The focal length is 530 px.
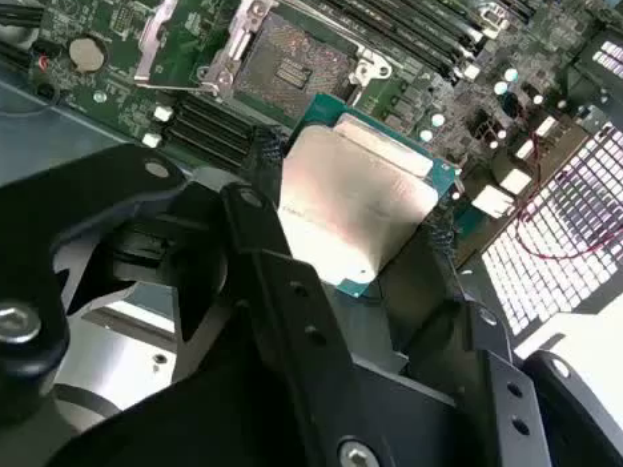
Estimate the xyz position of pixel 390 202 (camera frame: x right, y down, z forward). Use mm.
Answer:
(23, -9, 152)

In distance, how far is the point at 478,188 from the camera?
1.128 ft

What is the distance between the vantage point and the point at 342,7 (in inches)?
11.81

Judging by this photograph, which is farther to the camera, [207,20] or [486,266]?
[486,266]

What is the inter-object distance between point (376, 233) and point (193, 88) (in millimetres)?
213

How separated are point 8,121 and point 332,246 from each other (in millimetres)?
239

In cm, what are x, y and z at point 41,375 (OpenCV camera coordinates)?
(-3.1, 1.6, 6.0)

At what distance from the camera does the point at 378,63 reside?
31.8 centimetres

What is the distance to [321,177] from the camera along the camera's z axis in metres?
0.15

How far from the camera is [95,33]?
1.019 feet

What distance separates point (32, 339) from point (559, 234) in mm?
292

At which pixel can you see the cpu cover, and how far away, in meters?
(188,33), 0.310 meters

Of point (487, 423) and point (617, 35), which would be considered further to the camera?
point (617, 35)

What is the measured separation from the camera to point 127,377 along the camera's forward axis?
412 millimetres

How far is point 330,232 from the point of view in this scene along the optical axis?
15.4 cm

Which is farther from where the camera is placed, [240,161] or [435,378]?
[240,161]

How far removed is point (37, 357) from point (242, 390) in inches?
1.03

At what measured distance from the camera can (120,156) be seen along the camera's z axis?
0.335 ft
